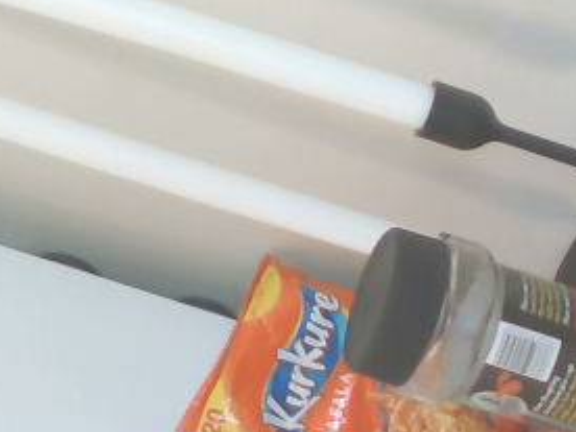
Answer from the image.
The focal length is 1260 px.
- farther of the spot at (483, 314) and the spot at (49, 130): The spot at (49, 130).
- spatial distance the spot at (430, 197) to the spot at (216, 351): 16.8 centimeters.
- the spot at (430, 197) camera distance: 77.0 centimeters.
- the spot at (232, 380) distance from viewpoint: 75.8 centimeters.
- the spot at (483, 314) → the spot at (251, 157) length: 29.8 centimeters.
